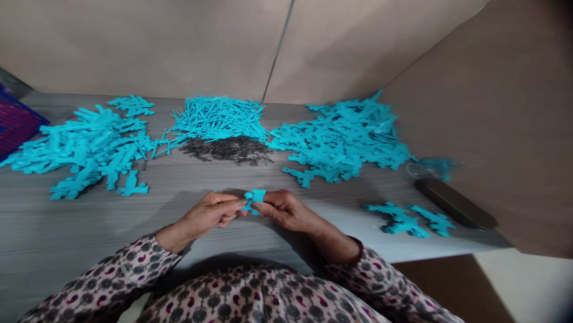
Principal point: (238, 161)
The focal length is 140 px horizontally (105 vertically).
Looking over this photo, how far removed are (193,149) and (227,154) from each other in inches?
3.69

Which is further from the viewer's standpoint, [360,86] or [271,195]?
[360,86]

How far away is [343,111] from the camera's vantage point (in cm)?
49.4

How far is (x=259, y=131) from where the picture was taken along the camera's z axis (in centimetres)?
42.8

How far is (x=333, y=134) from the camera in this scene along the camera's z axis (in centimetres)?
43.0

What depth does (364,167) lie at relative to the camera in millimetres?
389

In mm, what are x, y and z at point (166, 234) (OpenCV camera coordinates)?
(-103, 138, 200)

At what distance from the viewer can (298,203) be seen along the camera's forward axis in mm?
210

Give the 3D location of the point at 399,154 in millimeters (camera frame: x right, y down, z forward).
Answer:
(468, -25, 406)

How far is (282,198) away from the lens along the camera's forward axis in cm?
20.9

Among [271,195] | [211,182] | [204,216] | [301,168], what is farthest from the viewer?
[301,168]

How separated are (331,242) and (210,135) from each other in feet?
1.291

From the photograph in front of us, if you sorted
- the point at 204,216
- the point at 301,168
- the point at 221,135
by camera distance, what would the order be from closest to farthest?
the point at 204,216 → the point at 301,168 → the point at 221,135

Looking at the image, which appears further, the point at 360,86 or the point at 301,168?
the point at 360,86

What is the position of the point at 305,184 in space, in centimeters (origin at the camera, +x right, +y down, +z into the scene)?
(16.1, 7.4, 33.8)

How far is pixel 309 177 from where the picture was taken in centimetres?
35.1

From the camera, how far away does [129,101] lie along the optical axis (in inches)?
19.09

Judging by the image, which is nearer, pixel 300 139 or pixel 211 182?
pixel 211 182

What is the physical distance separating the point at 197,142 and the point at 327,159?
34.9cm

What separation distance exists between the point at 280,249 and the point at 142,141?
45.5cm

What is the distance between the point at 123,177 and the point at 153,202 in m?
0.114

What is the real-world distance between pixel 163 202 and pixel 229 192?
0.142m

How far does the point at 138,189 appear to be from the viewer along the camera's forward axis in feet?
1.001
